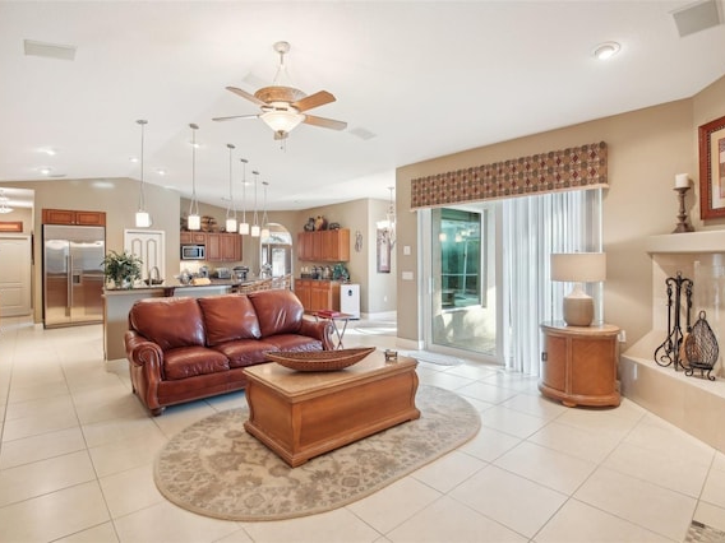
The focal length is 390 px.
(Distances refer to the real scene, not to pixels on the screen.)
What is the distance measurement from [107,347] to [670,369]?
6.04 m

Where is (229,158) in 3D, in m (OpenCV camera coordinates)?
(-2.20, -1.86, 6.35)

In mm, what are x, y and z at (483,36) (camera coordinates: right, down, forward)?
(835, -1637, 2722)

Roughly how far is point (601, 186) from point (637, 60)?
4.23 ft

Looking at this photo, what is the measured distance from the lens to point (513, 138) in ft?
15.3

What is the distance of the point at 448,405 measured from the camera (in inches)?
143

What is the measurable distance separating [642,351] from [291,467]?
3.44m

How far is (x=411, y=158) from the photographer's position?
18.7ft

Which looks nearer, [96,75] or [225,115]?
[96,75]

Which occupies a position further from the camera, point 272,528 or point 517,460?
point 517,460

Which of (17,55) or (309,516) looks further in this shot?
(17,55)

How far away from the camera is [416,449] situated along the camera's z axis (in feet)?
9.12

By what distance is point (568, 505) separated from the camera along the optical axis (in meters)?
2.18

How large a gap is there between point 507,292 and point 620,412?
1.79 m

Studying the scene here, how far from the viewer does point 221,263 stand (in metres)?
11.0

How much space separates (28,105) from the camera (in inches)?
147

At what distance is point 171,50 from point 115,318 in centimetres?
346

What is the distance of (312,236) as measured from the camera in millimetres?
10337

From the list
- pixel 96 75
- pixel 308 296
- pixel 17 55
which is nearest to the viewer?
pixel 17 55

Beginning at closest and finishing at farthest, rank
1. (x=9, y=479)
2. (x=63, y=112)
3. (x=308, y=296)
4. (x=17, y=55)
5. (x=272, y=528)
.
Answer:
(x=272, y=528), (x=9, y=479), (x=17, y=55), (x=63, y=112), (x=308, y=296)

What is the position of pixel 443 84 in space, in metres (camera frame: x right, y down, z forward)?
(0.71, -1.65, 3.45)

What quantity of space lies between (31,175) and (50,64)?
5005 mm

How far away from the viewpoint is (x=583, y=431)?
3.14 m
